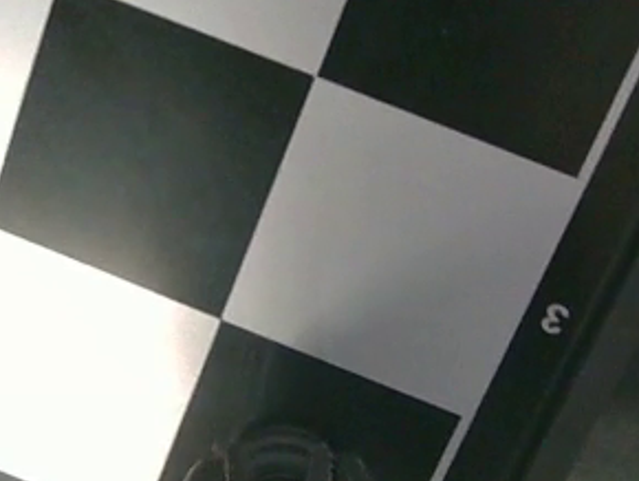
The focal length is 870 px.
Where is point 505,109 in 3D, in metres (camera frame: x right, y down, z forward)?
(0.021, -0.015, 0.097)

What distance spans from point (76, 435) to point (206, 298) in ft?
0.085

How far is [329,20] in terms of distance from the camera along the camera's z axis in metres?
0.095

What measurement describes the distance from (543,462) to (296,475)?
0.031 metres

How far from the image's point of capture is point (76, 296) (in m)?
0.105

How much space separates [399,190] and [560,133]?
1.9cm

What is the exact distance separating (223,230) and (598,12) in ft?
0.158

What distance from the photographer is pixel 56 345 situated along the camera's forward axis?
0.351 feet

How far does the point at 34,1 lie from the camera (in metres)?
0.096

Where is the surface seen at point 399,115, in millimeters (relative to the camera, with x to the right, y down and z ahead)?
(9, -14, 98)

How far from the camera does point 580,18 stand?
3.72 inches

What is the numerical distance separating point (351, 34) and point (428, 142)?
1.5cm

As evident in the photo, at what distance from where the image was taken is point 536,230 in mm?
101

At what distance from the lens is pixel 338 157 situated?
0.099 m

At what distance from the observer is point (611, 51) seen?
0.095m

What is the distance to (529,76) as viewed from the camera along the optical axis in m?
0.096

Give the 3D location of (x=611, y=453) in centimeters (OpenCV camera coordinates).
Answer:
(4.0, 2.9, 12.3)
